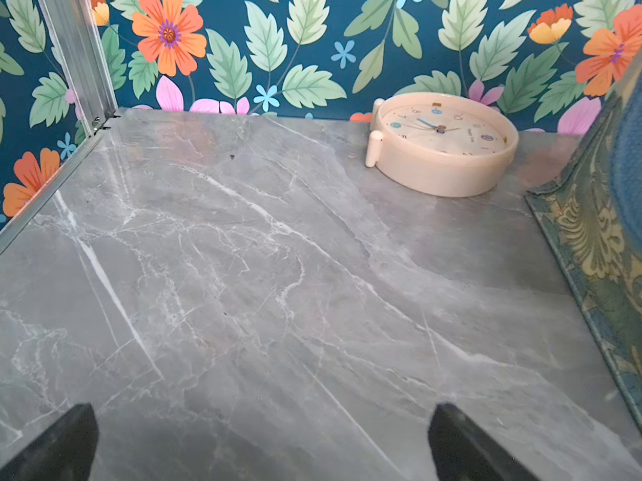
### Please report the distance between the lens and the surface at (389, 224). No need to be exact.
Depth: 0.29 metres.

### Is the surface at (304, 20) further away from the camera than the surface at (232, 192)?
Yep

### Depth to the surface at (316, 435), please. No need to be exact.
About 0.18 metres from the camera.

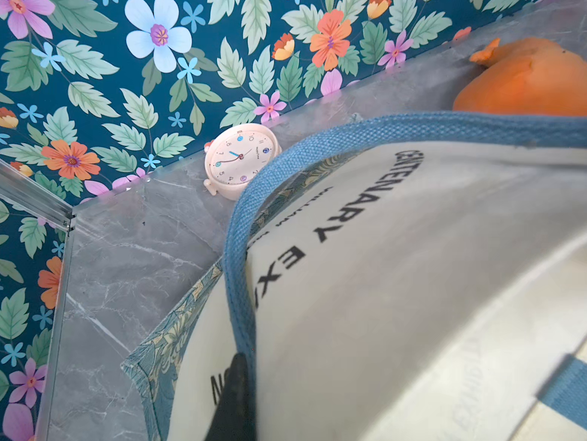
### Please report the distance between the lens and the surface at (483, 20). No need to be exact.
Depth: 0.50 metres.

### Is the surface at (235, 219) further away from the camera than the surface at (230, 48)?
Nope

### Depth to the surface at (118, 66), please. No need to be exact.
About 0.34 metres from the camera.

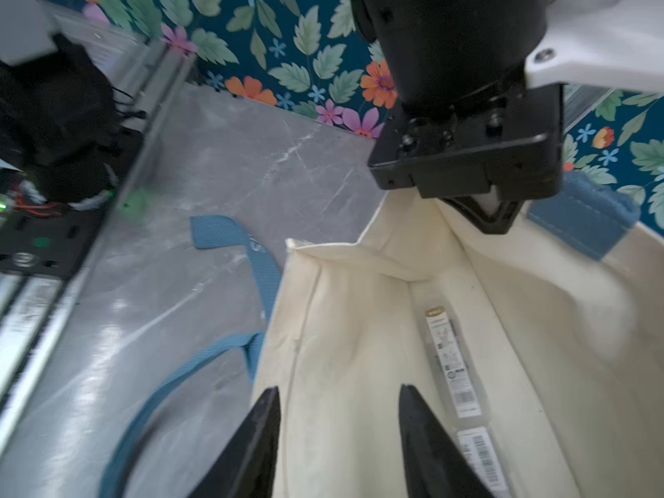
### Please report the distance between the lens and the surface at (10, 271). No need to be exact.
Depth: 0.25 metres.

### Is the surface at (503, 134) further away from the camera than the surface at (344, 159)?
Nope

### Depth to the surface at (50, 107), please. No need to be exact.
About 0.21 metres from the camera.

